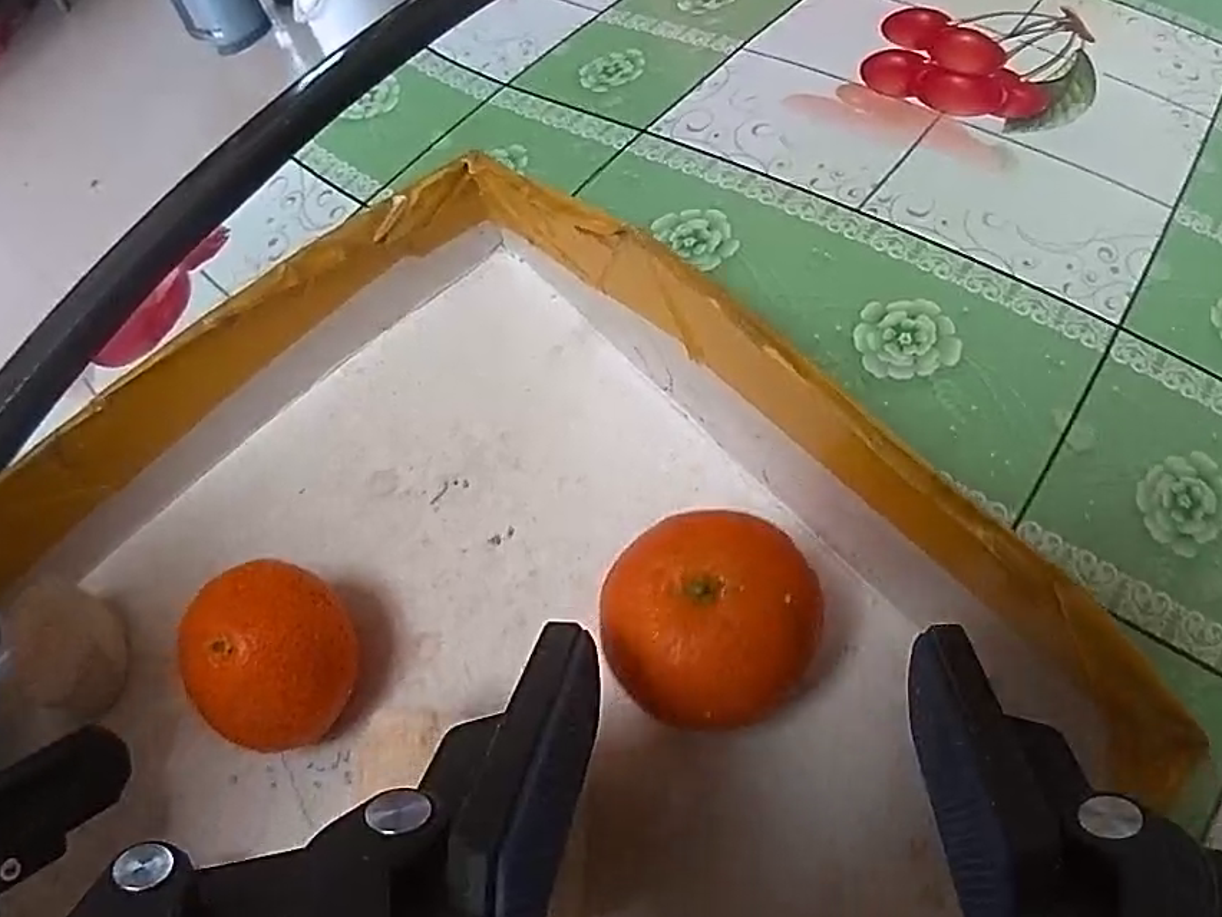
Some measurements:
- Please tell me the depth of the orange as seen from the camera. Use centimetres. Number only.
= 12.6
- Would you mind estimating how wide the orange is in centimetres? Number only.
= 3.5
